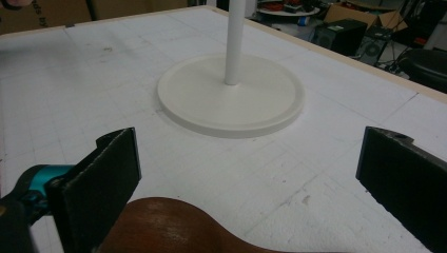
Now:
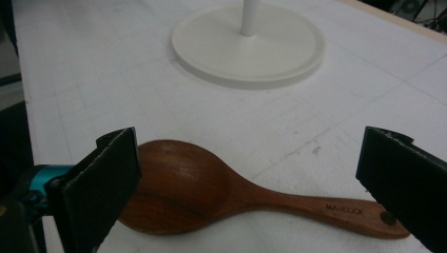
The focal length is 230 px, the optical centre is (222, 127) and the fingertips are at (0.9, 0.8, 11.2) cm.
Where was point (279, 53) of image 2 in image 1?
[262, 101]
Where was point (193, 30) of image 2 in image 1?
[178, 80]
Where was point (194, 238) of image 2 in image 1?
out of view
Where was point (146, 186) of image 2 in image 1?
[131, 250]
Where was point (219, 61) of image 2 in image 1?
[205, 111]
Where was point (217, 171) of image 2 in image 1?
[207, 230]
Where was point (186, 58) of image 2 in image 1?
[171, 108]
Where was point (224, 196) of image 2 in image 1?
out of view
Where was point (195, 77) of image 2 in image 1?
[181, 127]
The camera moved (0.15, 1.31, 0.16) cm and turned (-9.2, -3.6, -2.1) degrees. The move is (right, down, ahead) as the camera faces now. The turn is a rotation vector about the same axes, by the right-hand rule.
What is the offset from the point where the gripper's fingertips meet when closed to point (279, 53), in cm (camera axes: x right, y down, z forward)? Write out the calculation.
In image 1: (262, 101)
Lens distortion: small
With the camera's turn undone = (262, 101) rotated by (9.2, 3.6, 2.1) degrees = (280, 64)
Shift in y = 64 − 53 = 11 px
Pixels from centre = 64 − 127 = -63 px
Depth = (focal length × move down − pixels from centre × move ahead) / shift = (230 × 1.31 − (-63) × 0.16) / 11 = (301.3 − (-10.08)) / 11 = 311.38 / 11 = 28.3 cm
Right of the camera = (x − centre x) × depth / focal length = (279 − 222) × 28.3 / 230 = 7.0 cm
Down from the camera = (y − centre y) × depth / focal length = (53 − 127) × 28.3 / 230 = -9.1 cm
Offset = (right, down, depth) − fingertips = (7.0, -9.1, 28.3) − (0.9, 0.8, 11.2) = (6.1, -9.9, 17.1) cm
Between the fingers? no
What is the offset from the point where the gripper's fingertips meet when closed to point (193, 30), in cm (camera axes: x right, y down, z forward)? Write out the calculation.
In image 1: (178, 80)
Lens distortion: small
With the camera's turn undone = (178, 80) rotated by (9.2, 3.6, 2.1) degrees = (194, 39)
Shift in y = 39 − 30 = 9 px, too small to triangulate
Depth by eye ≈ 31.9 cm
Right of the camera ≈ -4.1 cm
Down from the camera ≈ -13.6 cm
Offset = (right, down, depth) − fingertips = (-4.1, -13.6, 31.9) − (0.9, 0.8, 11.2) = (-5.0, -14.4, 20.7) cm
Between the fingers? no
